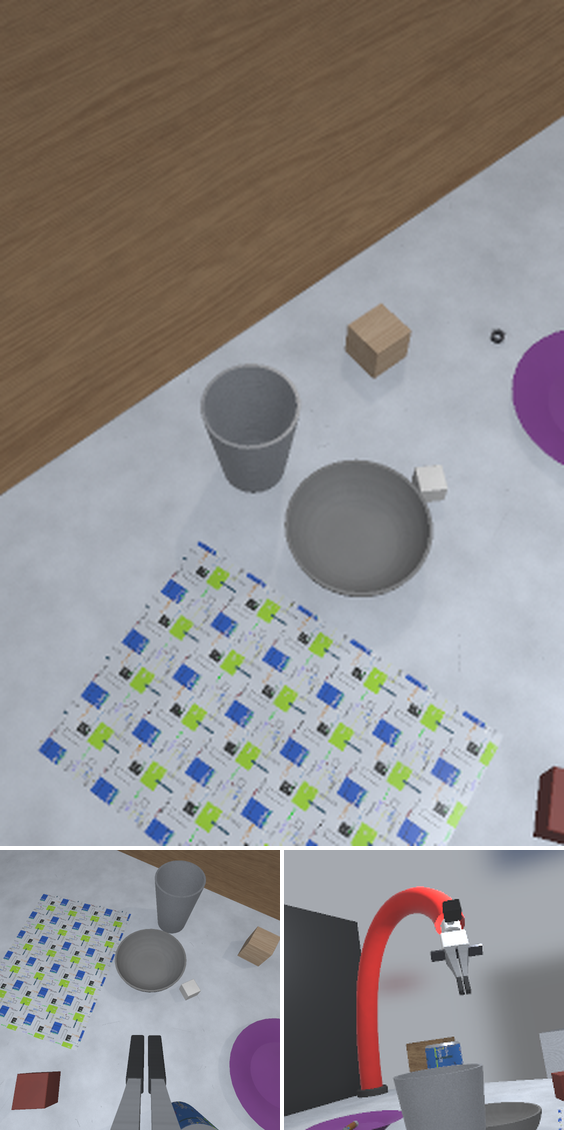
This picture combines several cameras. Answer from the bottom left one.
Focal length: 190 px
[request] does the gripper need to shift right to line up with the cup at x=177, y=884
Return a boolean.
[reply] true
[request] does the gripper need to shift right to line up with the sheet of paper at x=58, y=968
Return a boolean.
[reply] false
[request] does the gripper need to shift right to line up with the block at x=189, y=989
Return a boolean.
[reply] true
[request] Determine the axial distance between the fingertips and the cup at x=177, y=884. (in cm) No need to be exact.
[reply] 30 centimetres
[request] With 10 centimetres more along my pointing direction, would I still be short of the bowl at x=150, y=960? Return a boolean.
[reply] true
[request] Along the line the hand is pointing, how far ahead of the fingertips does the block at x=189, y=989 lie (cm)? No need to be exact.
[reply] 20 centimetres
